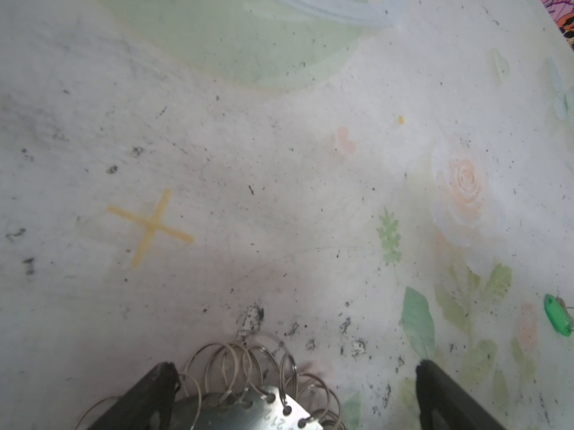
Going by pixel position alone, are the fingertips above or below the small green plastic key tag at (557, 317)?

below

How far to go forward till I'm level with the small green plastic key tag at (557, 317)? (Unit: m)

roughly 0.149 m

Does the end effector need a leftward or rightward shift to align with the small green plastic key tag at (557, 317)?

right

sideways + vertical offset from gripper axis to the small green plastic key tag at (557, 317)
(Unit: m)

right 0.279 m, down 0.122 m

